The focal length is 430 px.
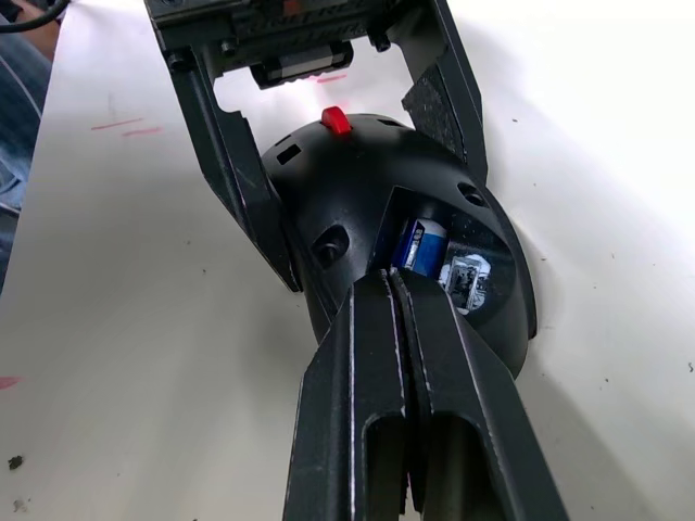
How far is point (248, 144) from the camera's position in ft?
0.353

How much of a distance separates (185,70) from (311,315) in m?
0.070

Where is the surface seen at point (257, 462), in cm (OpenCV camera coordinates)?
(-2.0, 4.6, 9.3)

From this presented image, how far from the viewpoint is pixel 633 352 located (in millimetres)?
102

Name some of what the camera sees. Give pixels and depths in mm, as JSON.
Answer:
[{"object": "blue battery", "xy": [417, 243], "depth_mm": 103}, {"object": "receiver", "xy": [466, 279], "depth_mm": 105}, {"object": "red scroll wheel", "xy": [337, 118], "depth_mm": 124}]

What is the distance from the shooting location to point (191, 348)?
111 millimetres

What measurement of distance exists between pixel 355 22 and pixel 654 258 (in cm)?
11.4

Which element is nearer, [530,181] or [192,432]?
[192,432]

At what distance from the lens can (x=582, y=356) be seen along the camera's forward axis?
102 mm

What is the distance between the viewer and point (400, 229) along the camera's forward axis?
0.108 m

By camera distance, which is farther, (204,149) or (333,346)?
(204,149)

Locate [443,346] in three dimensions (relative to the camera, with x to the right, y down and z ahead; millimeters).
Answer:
(15, 14, 66)

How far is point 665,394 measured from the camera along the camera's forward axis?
95 mm

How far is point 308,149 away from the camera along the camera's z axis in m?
0.123

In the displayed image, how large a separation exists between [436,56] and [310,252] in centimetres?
7.2

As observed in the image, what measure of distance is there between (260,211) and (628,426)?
0.098 m

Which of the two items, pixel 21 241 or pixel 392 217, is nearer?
pixel 392 217

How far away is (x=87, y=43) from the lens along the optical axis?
223 millimetres
